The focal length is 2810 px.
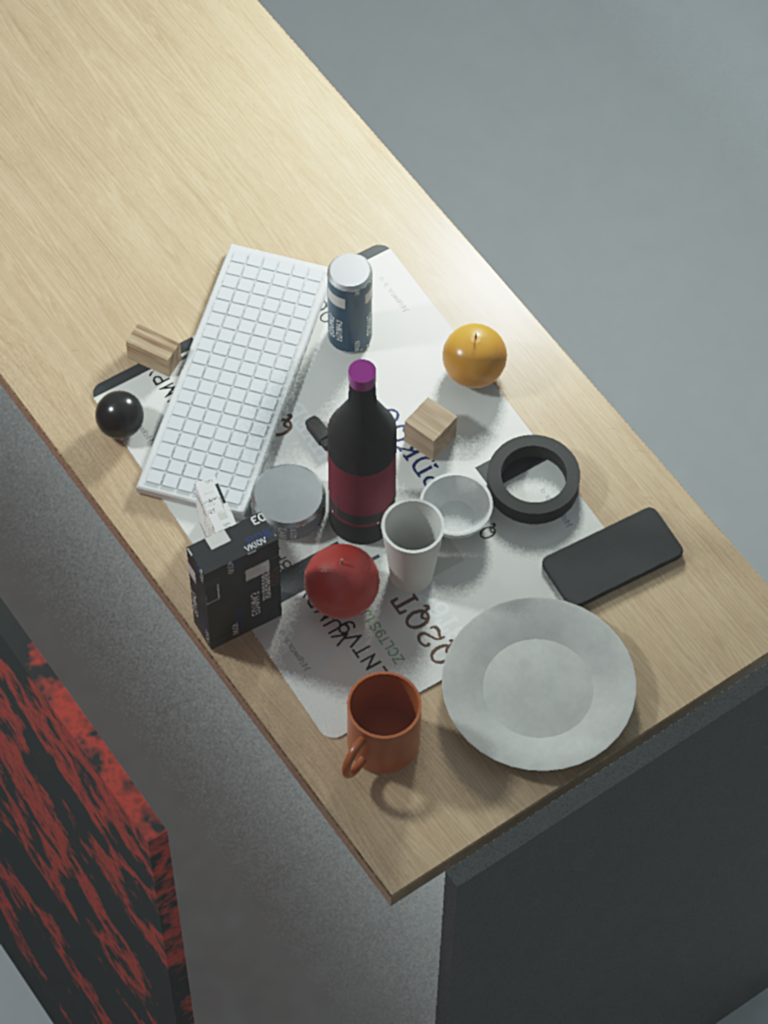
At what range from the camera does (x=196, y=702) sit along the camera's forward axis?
13.142ft

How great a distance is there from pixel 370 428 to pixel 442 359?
0.295 metres

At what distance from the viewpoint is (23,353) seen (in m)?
3.327

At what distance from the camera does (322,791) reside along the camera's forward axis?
304.1cm

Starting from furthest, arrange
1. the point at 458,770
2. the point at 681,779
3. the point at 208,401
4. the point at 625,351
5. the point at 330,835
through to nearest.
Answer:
1. the point at 625,351
2. the point at 330,835
3. the point at 208,401
4. the point at 458,770
5. the point at 681,779

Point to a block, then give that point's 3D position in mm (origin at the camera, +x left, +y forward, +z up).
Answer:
[153, 350], at (269, 3285, 189)

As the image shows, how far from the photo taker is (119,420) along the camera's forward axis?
322.0 cm

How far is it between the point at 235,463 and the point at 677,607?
0.531 m

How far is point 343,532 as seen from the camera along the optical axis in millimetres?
3183

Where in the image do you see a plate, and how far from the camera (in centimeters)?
(538, 683), 310.2 centimeters

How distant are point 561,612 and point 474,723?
16.9 cm

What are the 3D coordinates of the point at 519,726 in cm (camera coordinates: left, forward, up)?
(-14.8, 307.5, -23.5)

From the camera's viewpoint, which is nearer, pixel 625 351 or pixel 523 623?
pixel 523 623

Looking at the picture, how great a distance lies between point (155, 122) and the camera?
11.500ft

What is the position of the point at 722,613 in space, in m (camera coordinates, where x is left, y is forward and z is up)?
(-0.380, 3.156, -0.114)

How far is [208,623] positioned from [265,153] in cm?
70.1

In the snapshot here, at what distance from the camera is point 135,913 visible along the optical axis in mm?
2709

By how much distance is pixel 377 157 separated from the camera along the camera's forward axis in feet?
11.418

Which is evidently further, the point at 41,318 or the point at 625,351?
the point at 625,351
